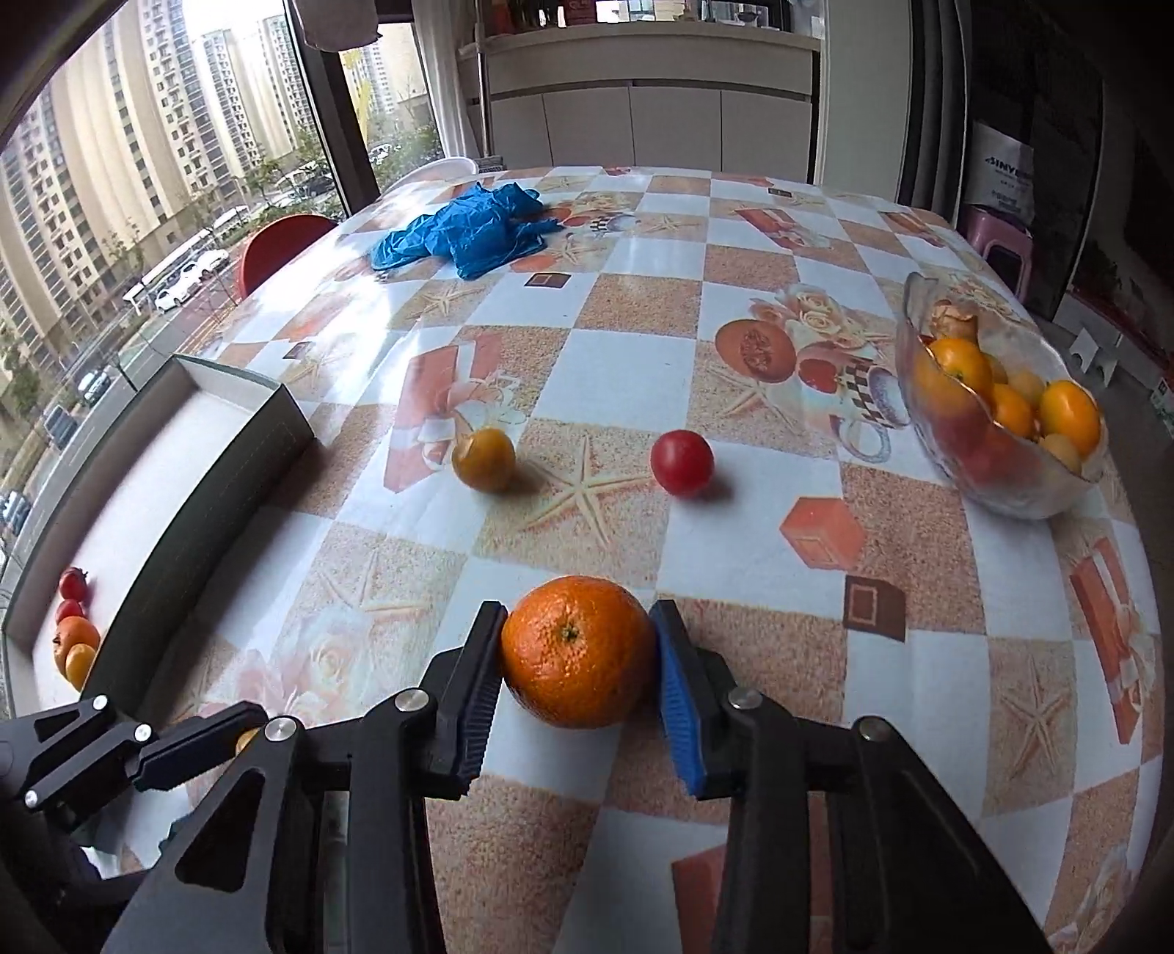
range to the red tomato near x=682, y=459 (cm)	14.5
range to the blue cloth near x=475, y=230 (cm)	27.8
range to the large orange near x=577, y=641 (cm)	9.6
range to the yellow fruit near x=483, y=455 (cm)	15.4
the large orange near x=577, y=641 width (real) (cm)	3.6
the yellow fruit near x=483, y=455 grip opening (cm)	2.3
